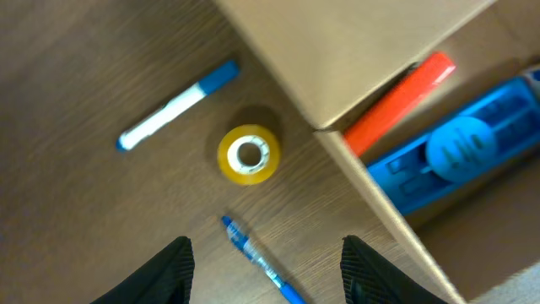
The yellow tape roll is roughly 5.6 centimeters across.
